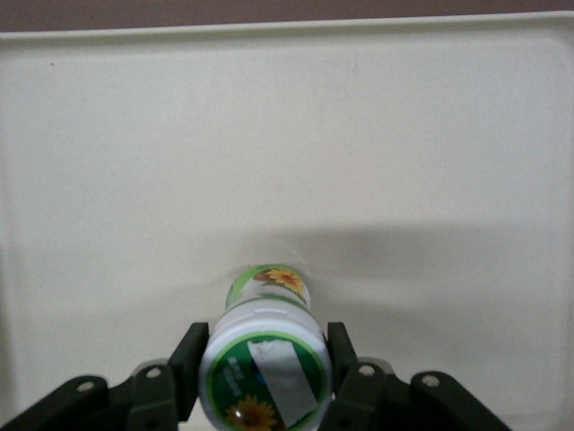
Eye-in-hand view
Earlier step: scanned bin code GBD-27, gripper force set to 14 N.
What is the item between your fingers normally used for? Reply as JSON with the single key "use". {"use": "storing small items or contents"}
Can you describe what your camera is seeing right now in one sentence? Two black gripper fingers are on either side of a white container with green flower-patterned labels, against a plain off-white tray with a raised rim.
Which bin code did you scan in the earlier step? The bin code scanned was GBD-27.
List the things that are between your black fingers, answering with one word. Container
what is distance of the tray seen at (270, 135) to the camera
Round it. About 8in.
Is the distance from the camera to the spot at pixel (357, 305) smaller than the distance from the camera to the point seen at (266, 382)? No.
